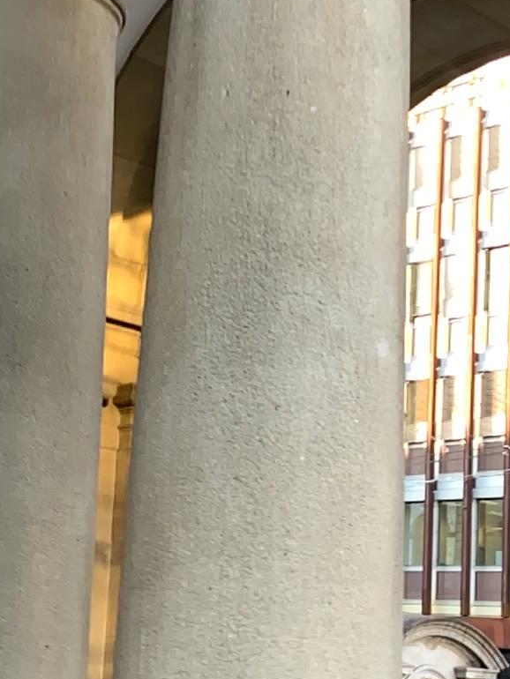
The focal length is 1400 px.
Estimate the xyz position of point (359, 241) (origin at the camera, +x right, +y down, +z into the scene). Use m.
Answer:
(0.14, -0.13, 1.96)

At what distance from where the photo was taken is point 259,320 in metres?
1.91

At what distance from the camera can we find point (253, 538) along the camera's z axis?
1.84 metres

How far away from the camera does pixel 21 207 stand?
247cm

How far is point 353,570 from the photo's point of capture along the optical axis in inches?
72.7

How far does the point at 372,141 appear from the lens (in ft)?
6.67

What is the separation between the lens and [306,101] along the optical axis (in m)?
1.99

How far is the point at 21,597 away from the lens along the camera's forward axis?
2.31 metres

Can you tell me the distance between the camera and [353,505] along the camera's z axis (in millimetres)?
1864

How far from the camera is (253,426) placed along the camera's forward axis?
1.88 metres
